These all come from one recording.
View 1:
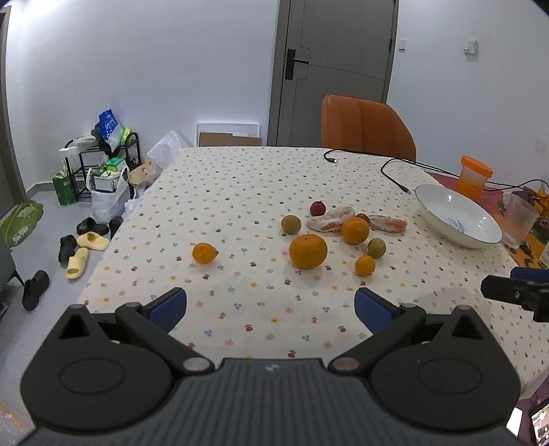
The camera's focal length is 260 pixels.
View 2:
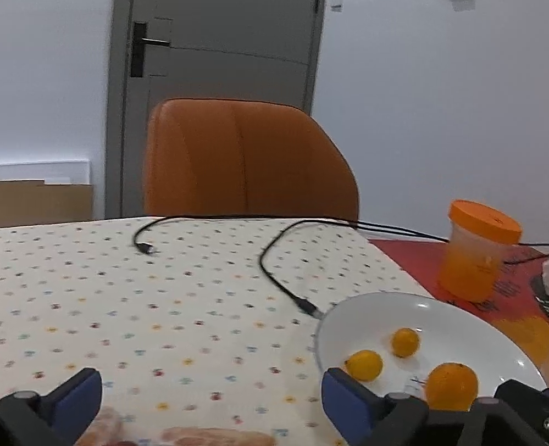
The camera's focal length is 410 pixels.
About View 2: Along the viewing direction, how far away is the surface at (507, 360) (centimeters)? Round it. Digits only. 31
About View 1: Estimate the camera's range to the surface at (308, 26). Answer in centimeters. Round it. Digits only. 132
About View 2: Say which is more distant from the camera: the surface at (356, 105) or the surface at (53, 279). surface at (356, 105)
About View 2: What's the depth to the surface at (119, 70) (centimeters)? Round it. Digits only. 145
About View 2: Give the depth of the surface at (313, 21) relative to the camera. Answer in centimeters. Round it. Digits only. 166
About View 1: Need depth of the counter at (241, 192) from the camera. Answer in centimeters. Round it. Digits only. 44
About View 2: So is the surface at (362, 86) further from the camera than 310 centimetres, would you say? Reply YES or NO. NO.
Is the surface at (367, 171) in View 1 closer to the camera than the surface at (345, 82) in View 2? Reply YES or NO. YES.
